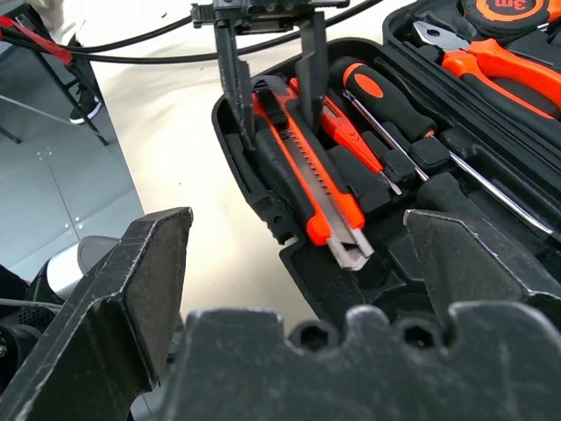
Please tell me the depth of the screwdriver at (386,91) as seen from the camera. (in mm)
It's roughly 238 mm from the lens.
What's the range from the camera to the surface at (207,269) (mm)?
That's 217 mm.
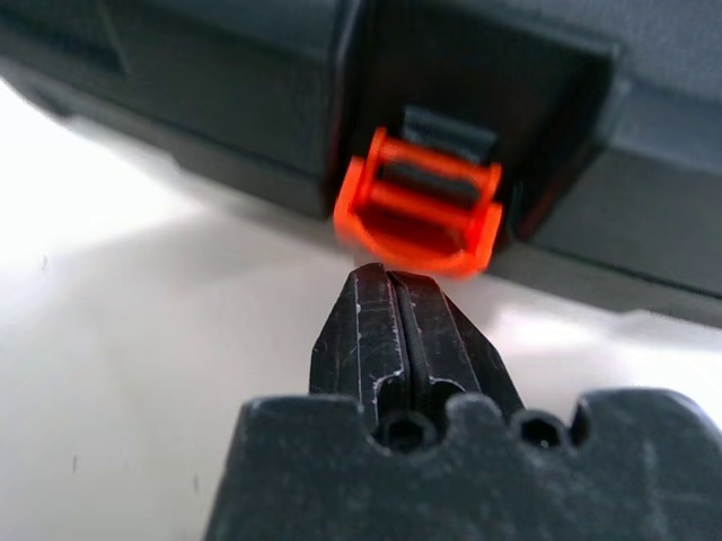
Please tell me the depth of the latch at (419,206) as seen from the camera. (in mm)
It's roughly 77 mm from the lens.
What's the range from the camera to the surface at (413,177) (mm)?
That's 76 mm.
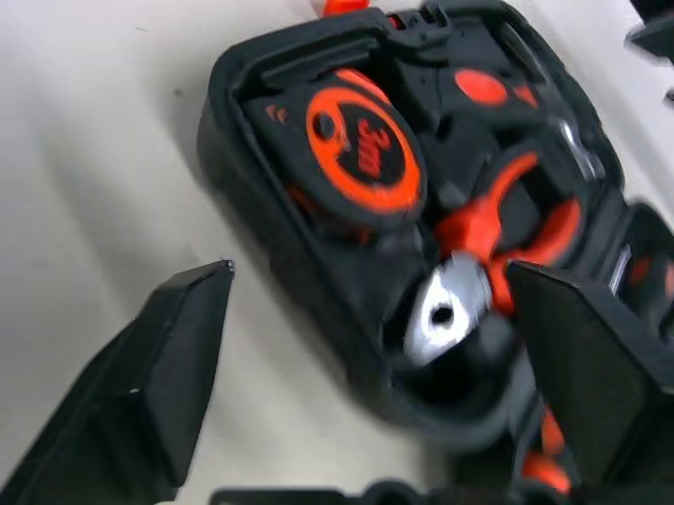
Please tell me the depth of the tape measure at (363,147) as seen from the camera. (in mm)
It's roughly 139 mm from the lens.
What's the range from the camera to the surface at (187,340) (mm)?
That's 75 mm.
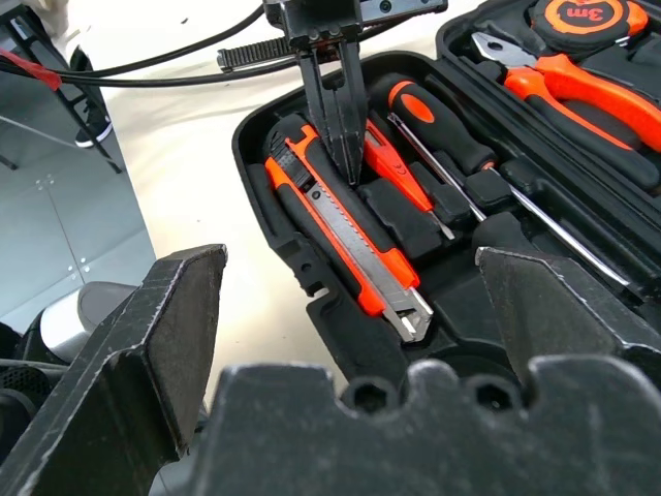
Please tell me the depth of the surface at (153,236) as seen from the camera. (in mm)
It's roughly 257 mm from the lens.
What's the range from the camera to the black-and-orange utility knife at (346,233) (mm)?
That's 209 mm.
